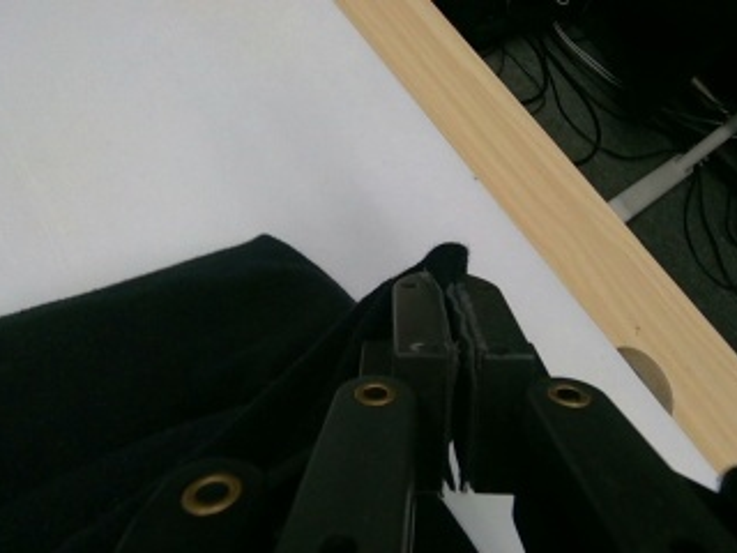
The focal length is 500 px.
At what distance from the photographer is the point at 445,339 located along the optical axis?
0.272 ft

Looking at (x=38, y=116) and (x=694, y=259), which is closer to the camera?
(x=38, y=116)

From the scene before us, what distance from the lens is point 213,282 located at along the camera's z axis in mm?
217

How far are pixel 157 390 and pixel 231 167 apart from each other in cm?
11.1

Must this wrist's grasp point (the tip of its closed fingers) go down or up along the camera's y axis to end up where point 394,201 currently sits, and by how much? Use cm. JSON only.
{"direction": "up", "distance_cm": 4.6}

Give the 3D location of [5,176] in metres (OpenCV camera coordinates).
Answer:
(-0.153, -0.042, 0.217)

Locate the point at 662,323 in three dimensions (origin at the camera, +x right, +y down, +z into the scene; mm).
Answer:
(184, 30, 304)

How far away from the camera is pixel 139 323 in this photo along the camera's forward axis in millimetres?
202

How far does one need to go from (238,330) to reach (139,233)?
6.2 centimetres

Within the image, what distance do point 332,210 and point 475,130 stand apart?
0.137 meters

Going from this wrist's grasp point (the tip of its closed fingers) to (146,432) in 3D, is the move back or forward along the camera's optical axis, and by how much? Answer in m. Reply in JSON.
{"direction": "forward", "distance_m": 0.074}

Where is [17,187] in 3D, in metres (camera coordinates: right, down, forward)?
(-0.148, -0.037, 0.216)

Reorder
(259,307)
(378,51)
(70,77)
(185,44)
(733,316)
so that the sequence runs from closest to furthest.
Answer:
(259,307) → (70,77) → (185,44) → (378,51) → (733,316)

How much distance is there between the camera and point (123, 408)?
188mm

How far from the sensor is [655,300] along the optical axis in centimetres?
31.0

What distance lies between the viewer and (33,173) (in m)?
0.221

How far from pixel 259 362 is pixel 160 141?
0.120 meters

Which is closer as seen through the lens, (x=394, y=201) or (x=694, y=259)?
(x=394, y=201)

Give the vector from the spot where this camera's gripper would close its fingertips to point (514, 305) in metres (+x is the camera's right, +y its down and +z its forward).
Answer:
(0.061, 0.008, 0.143)

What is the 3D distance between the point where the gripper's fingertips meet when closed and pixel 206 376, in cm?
12.1

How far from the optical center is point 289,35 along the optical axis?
29.5 cm

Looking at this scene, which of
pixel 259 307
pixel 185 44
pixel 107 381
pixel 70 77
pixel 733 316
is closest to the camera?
pixel 107 381

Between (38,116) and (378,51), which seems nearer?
(38,116)

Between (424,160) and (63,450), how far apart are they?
0.700ft

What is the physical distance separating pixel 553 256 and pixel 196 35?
242 mm

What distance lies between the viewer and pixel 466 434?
81 millimetres

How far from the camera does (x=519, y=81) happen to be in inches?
56.68
